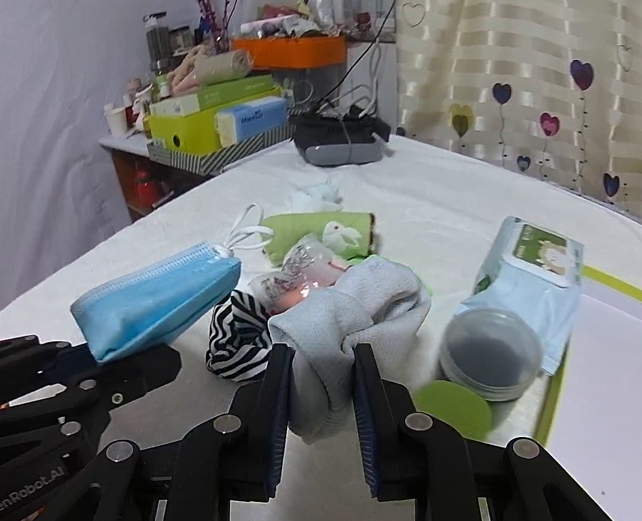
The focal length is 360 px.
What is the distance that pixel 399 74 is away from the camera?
0.647 m

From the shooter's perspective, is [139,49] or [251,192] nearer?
[251,192]

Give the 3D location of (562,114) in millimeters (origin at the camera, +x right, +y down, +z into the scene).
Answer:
(506, -309, 570)

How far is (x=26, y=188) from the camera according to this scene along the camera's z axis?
831 mm

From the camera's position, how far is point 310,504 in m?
0.179

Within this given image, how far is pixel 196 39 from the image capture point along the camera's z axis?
3.517 ft

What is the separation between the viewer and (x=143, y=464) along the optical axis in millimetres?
64

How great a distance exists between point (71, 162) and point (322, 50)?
34.17 inches

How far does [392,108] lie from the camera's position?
0.794 metres

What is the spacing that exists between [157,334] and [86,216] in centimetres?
119.4

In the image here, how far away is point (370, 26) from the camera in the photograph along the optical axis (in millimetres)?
790

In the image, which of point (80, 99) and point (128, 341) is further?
point (80, 99)

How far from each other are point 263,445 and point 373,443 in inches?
1.01

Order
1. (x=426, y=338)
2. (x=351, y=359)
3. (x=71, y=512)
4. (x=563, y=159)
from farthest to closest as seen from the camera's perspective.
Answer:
(x=563, y=159)
(x=426, y=338)
(x=351, y=359)
(x=71, y=512)

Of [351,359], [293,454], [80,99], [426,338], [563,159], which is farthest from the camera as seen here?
[80,99]

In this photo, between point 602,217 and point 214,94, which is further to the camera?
point 214,94

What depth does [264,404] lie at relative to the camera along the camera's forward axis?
0.086 metres

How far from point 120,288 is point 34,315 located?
1.008ft

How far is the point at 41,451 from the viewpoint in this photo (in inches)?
2.69

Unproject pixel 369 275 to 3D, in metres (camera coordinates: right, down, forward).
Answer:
(0.019, 0.006, 0.134)

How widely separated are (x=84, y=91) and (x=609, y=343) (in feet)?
4.463

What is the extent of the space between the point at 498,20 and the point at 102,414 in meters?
0.798

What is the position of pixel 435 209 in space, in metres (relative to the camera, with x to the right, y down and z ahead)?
(0.150, -0.068, 0.445)
